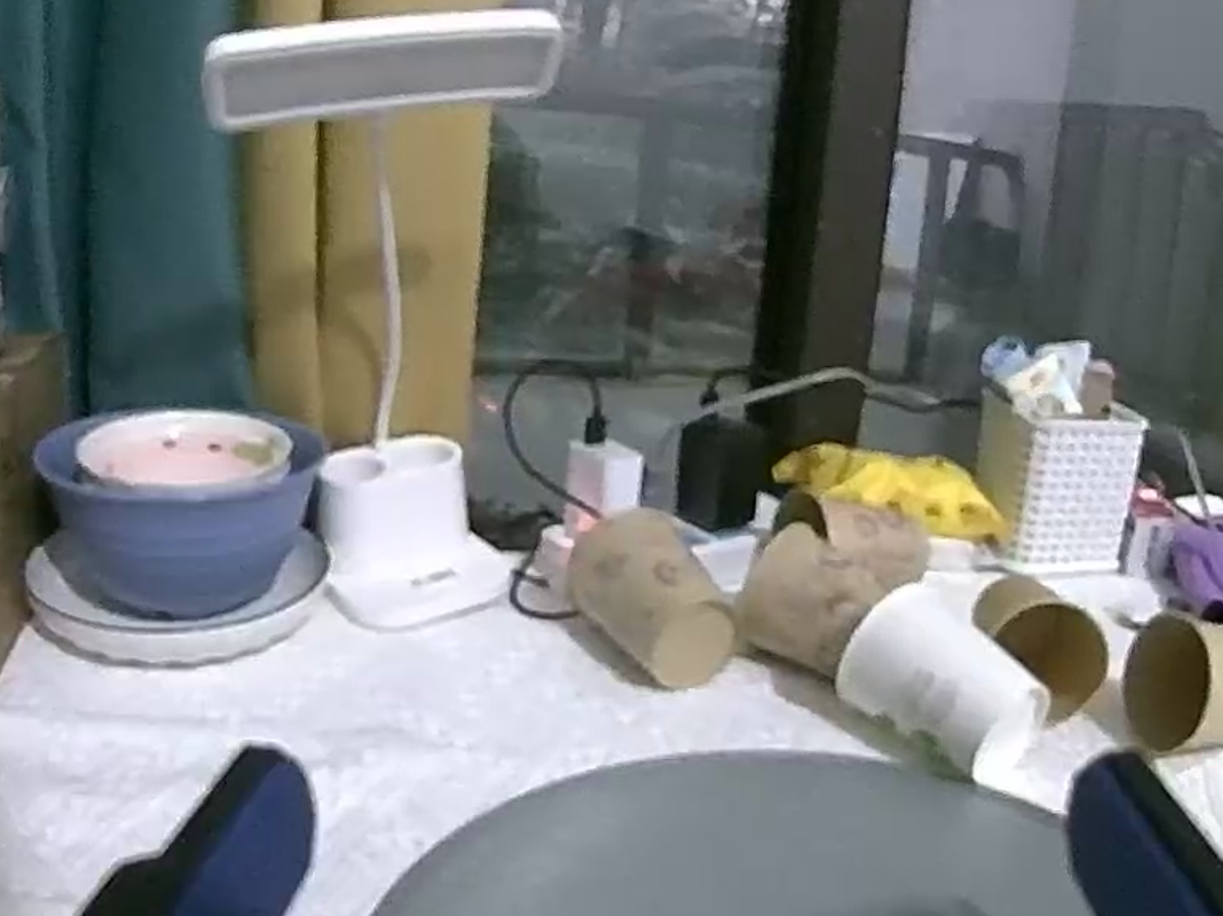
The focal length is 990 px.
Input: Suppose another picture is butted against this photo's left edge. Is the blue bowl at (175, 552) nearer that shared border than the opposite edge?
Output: Yes.
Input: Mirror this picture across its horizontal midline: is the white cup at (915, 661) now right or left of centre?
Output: Right.
